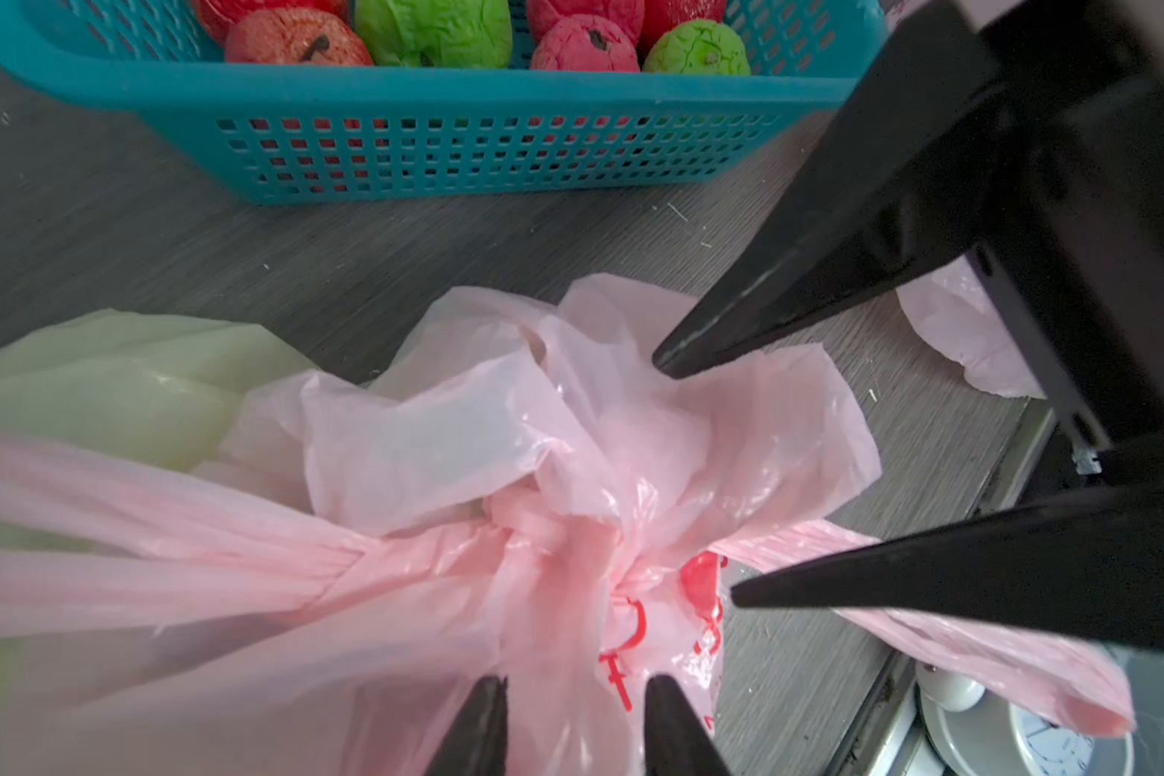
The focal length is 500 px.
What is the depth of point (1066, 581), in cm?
6.8
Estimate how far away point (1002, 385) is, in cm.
33.7
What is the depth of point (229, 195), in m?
0.243
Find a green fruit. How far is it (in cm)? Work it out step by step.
Position in the image: (700, 46)
Edge pixels: (653, 46), (744, 48)
Size in pixels = √((744 - 653)² + (48 - 46)²) = 91 px
True size ≈ 4.9 cm
Distance = focal length × true size / size in pixels = 500 × 4.9 / 91 = 26.9 cm
